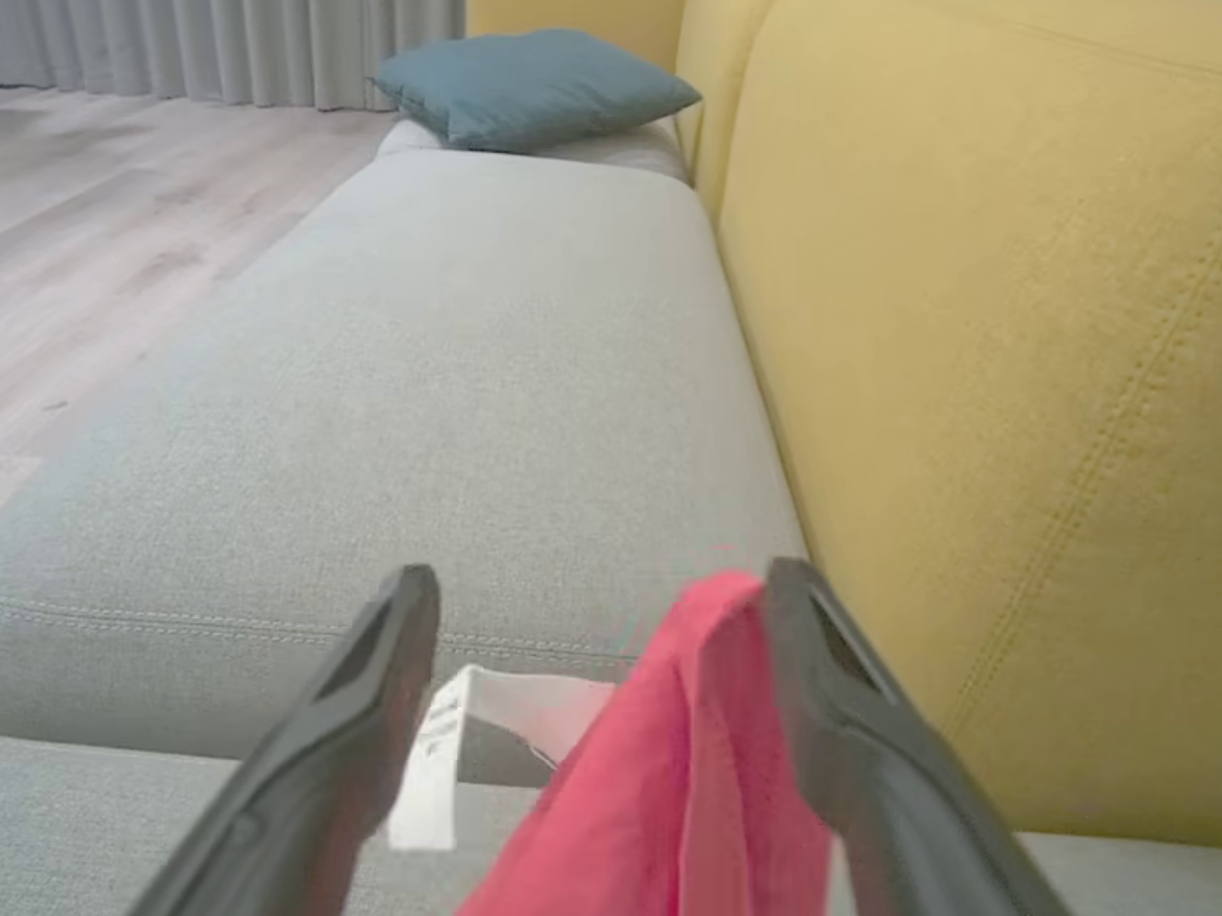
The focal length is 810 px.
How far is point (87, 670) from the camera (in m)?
0.459
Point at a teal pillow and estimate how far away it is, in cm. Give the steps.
Location: (512, 92)
Opposite edges: (399, 103), (674, 76)
Apparent size = √((674 − 399)² + (103 − 76)²) = 276 px
Actual size ≈ 49.3 cm
Distance = focal length × actual size / apparent size = 810 × 49.3 / 276 = 144.7 cm
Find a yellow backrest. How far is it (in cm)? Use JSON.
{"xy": [1184, 237], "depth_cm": 30.2}
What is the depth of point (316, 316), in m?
0.724
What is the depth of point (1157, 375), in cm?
31.2
